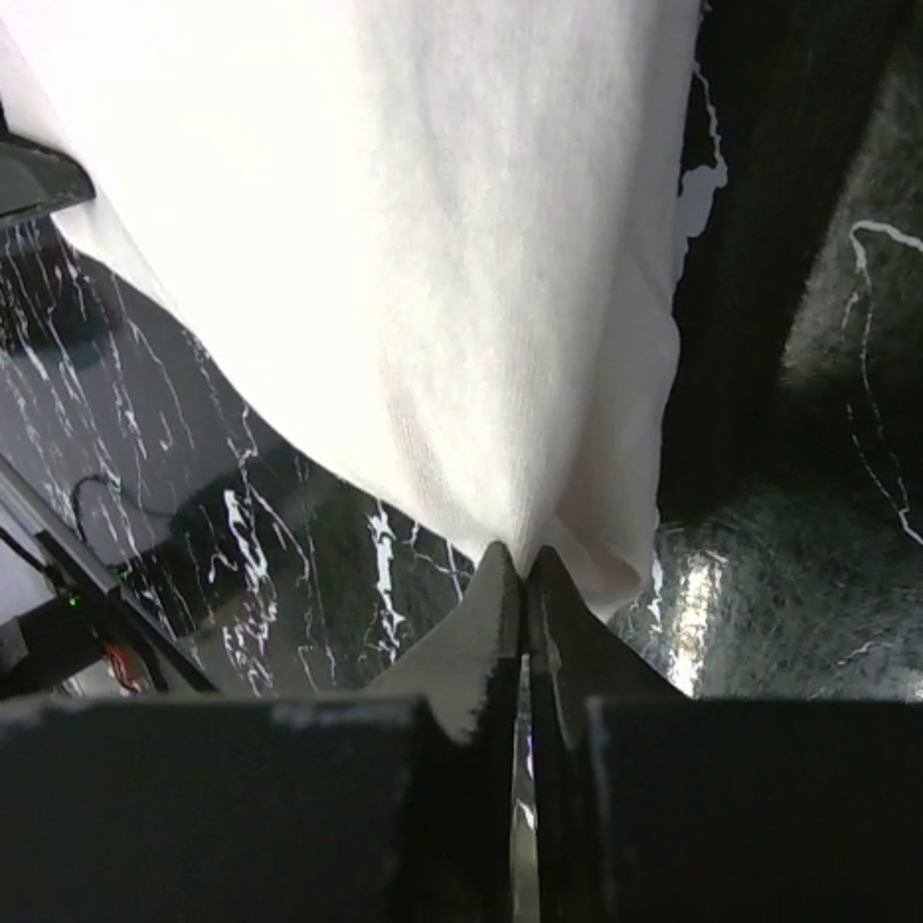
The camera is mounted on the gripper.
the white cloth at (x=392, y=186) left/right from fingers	0.9 in left
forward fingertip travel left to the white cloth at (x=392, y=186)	1.8 in
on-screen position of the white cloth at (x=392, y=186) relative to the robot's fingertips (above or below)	above
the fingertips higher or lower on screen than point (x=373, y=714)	higher
